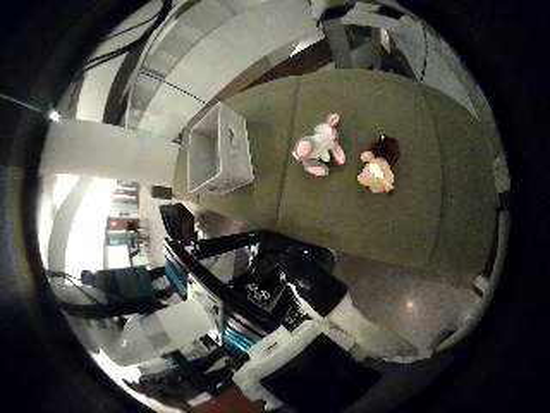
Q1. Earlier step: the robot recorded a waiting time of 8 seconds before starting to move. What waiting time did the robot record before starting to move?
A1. The robot recorded a waiting time of 8 seconds.

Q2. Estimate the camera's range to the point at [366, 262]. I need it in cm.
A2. Approximately 65.7 centimeters.

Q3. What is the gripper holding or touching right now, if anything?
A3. The gripper does not appear to be holding or touching anything.

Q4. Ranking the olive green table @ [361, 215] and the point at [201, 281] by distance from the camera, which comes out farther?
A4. The olive green table @ [361, 215].

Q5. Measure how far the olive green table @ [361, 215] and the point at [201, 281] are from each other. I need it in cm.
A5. Approximately 46.5 centimeters.

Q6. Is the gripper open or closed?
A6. It can't be told clearly from this photo.

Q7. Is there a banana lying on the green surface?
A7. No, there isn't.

